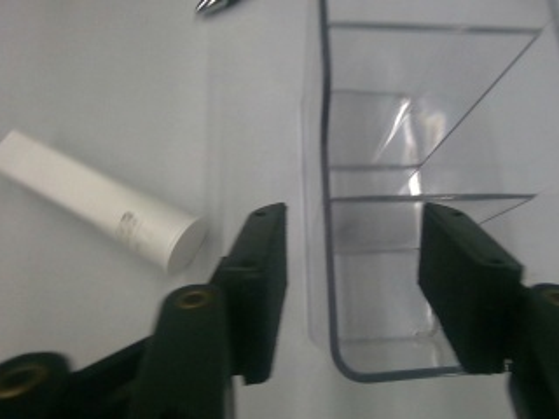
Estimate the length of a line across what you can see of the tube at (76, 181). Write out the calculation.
Physical size ≈ 9.3 cm
Edge pixels: (3, 138), (195, 252)
Size in pixels = √((195 − 3)² + (252 − 138)²) = 223 px
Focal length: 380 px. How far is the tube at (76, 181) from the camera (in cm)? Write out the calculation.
Depth = focal length × physical size / size in pixels = 380 × 9.3 / 223 = 15.8 cm
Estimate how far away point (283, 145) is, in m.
0.191
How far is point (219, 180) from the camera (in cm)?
18.3
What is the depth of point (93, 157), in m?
0.180
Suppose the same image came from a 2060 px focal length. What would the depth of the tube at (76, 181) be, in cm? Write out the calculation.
Depth = focal length × physical size / size in pixels = 2060 × 9.3 / 223 = 85.9 cm
